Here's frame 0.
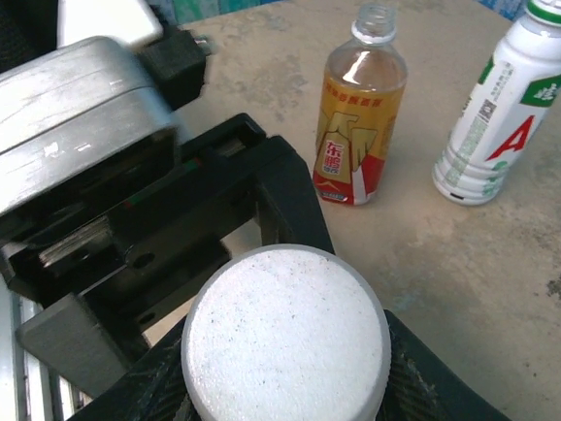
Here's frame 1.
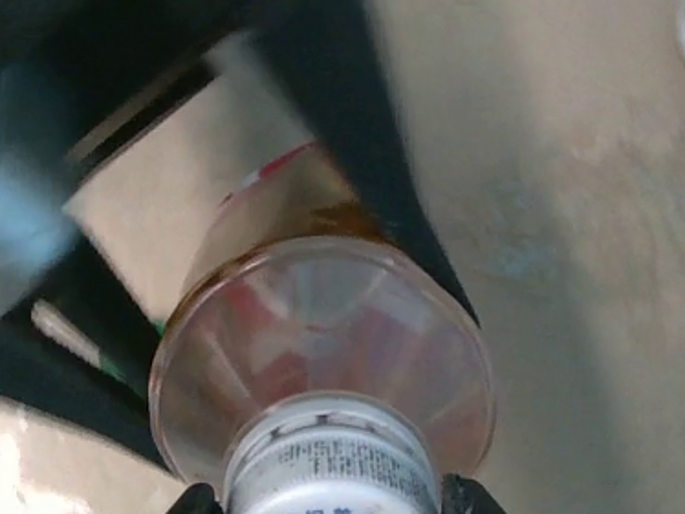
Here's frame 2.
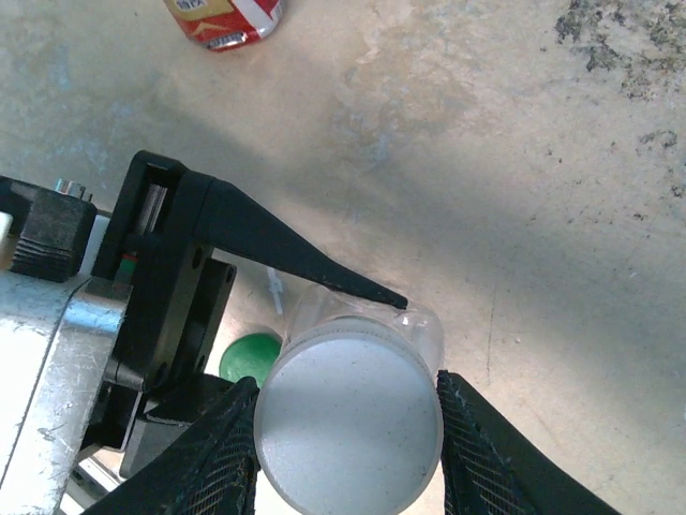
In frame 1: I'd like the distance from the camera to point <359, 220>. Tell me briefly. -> Close to 13.5 centimetres.
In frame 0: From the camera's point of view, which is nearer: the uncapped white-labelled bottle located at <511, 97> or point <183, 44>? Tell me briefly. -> Point <183, 44>.
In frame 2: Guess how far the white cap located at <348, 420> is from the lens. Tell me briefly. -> It's about 8.6 centimetres away.
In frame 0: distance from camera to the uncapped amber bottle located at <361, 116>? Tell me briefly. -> 29.2 centimetres.
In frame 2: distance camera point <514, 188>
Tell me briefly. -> 24.8 centimetres, roughly.
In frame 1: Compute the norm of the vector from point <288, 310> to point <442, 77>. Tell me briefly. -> Approximately 22.8 centimetres.
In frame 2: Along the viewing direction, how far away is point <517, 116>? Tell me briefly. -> Approximately 25.2 centimetres.
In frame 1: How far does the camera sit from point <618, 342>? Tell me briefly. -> 31.0 centimetres from the camera.
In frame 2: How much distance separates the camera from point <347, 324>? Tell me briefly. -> Point <347, 324> sits about 9.6 centimetres away.
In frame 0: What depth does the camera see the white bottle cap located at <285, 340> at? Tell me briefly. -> Estimated at 7.1 centimetres.
